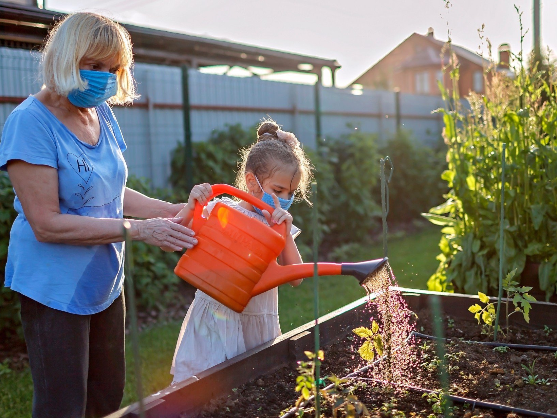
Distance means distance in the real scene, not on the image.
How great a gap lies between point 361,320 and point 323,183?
180 inches

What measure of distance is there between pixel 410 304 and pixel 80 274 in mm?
1362

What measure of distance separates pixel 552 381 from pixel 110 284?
4.47 feet

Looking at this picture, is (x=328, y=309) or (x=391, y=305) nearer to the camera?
(x=391, y=305)

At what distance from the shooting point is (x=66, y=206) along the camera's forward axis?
1.59 meters

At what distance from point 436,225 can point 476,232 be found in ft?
20.2

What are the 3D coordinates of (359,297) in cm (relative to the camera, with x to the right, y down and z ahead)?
(68, 75, 466)

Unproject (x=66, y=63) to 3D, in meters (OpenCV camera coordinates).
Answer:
(-0.59, -0.41, 1.53)

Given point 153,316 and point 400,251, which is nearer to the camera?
point 153,316

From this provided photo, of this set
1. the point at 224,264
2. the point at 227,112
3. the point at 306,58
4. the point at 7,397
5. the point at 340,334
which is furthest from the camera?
the point at 306,58

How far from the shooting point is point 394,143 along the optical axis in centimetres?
896

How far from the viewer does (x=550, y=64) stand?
2.90 meters

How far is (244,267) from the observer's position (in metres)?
1.51

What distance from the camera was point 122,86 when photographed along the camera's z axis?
1.83 m

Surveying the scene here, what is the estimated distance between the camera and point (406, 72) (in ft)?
66.1

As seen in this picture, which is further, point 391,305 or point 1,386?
point 1,386

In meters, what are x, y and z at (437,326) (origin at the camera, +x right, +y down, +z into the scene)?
(0.34, 0.25, 1.17)

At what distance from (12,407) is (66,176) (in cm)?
185

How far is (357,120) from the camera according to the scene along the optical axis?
9.06 m

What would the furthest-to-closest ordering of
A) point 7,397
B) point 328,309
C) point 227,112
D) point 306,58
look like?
point 306,58
point 227,112
point 328,309
point 7,397

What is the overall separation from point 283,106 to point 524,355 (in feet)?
19.9

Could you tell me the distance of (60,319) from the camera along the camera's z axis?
1.58 metres

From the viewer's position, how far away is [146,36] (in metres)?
7.47
